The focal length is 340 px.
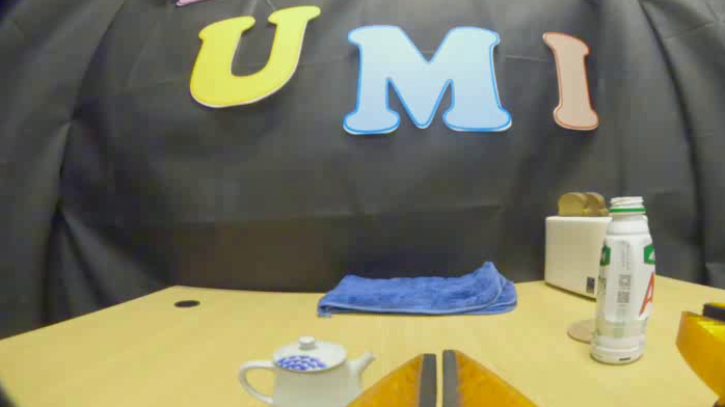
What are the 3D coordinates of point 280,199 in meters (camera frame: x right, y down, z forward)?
(-0.190, -0.010, 0.751)

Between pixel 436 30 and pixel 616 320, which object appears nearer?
pixel 616 320

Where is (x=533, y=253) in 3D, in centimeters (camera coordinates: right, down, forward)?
(39.1, 13.4, 68.5)

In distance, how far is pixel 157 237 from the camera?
2.616 ft

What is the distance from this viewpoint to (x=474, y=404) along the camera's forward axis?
0.275ft

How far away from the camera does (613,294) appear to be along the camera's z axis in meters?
0.254

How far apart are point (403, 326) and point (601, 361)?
315 millimetres

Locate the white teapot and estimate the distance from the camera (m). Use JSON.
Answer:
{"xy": [306, 382], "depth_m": 0.223}

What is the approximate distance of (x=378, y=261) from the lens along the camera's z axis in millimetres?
728

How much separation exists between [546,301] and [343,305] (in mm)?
391

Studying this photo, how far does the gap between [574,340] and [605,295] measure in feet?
0.439

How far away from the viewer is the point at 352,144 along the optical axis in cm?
73.6

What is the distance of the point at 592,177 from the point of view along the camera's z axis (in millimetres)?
670

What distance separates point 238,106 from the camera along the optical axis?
0.775 metres

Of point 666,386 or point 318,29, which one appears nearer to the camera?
point 666,386

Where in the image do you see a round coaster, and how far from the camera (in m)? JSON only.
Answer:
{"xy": [580, 330], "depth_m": 0.361}

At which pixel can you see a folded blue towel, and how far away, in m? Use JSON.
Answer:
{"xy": [419, 293], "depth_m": 0.597}

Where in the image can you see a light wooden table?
(109,370)

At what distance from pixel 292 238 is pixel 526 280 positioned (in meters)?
0.558

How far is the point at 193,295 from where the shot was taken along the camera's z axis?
73.1cm

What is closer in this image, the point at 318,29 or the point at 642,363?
the point at 642,363
